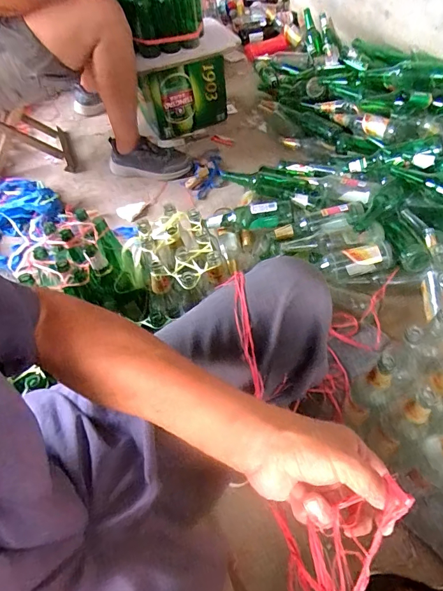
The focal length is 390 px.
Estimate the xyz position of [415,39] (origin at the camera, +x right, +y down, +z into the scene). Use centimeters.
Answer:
(60.2, -79.3, 109.7)

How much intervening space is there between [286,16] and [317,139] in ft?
2.873

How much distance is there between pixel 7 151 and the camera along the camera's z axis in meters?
1.412

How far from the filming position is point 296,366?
46.3cm

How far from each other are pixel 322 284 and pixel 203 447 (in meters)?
0.219

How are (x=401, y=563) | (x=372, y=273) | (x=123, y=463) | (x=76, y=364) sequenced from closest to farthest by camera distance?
(x=76, y=364) → (x=123, y=463) → (x=401, y=563) → (x=372, y=273)

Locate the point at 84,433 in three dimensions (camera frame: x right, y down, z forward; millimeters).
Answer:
(-139, 140, 423)

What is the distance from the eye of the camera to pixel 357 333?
872mm

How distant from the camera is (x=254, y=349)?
43.2 centimetres

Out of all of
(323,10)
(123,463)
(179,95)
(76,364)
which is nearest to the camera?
(76,364)

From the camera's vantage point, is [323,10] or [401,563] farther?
[323,10]

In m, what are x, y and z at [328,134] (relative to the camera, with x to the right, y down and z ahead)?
(0.353, -0.530, 1.209)

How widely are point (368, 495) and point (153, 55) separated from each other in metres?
1.276

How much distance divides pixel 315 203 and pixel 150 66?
66.6 cm

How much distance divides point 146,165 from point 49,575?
115.0cm

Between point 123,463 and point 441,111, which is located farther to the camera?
point 441,111

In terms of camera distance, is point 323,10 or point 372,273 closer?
point 372,273

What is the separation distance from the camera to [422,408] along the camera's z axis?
571mm

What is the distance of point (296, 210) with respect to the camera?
1062 mm

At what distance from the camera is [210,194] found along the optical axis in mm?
1225

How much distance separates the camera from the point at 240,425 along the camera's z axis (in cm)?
33.0

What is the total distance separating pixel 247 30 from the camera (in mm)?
1770

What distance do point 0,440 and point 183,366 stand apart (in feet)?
0.489
